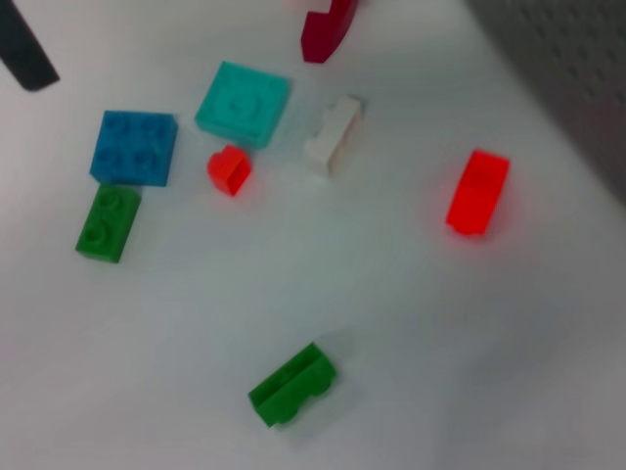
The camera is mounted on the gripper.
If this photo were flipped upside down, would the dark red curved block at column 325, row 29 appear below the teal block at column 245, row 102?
Yes
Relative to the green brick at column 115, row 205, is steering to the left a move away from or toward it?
Toward
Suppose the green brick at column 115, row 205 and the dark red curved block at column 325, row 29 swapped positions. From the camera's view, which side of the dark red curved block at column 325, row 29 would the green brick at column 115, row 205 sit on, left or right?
Right
